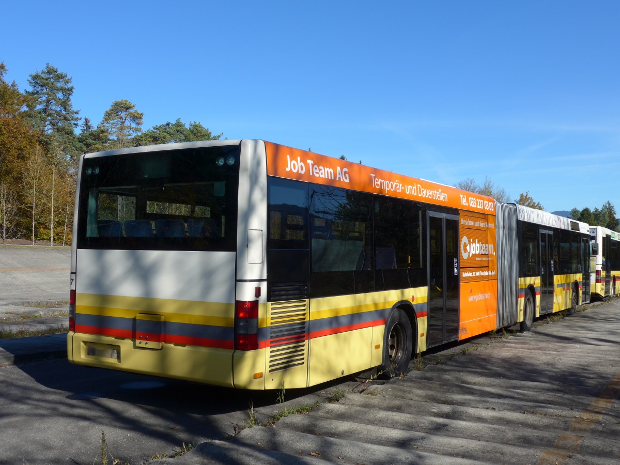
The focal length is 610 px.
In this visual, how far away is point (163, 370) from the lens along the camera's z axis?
6359mm

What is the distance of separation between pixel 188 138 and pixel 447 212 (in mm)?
65054

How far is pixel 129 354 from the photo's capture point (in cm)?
658

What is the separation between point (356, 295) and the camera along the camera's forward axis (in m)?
7.66

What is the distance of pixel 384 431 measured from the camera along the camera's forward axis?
566 centimetres

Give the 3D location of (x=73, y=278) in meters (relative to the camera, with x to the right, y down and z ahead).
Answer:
(-2.77, 0.53, 7.16)

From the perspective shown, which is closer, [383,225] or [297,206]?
[297,206]

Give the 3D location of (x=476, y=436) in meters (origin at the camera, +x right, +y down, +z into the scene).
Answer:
(1.52, 1.86, 5.61)

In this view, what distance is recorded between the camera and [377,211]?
27.2ft

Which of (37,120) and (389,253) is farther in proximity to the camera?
(37,120)

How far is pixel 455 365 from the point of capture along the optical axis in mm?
9688

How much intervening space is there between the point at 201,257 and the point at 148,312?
91 centimetres

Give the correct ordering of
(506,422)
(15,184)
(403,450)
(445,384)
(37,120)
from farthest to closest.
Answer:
1. (37,120)
2. (15,184)
3. (445,384)
4. (506,422)
5. (403,450)

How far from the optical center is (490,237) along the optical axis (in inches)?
495

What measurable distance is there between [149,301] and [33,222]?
133 ft

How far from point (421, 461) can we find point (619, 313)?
18.1 meters

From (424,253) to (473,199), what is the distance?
8.96 ft

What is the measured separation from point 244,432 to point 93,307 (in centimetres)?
259

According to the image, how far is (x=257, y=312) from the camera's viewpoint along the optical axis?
600 cm

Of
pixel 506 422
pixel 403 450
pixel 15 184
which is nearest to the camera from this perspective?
pixel 403 450

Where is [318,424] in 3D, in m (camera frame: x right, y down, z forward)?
(0.08, 1.86, 5.95)

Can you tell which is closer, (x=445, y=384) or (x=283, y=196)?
(x=283, y=196)

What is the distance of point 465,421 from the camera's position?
20.2 feet
